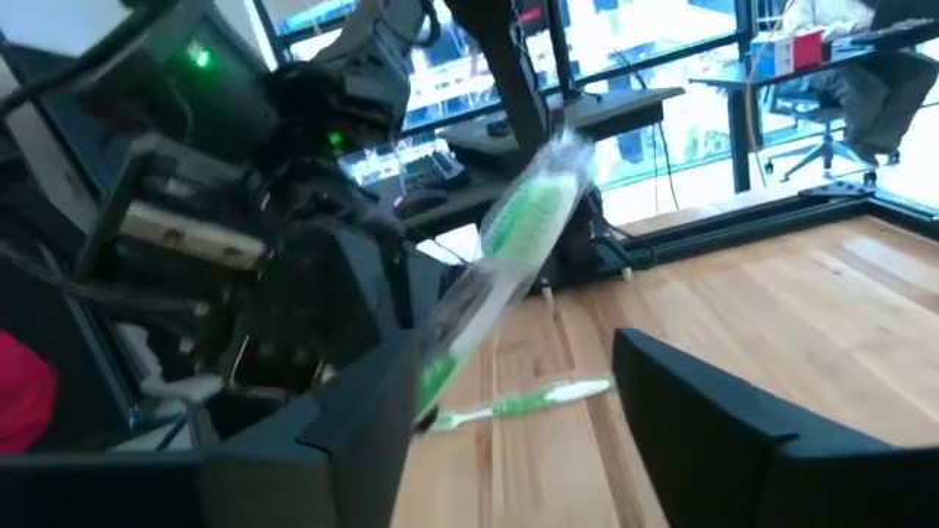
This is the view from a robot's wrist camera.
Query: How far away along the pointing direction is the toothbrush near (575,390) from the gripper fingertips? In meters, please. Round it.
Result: 0.28
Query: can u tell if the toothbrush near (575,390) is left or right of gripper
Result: right
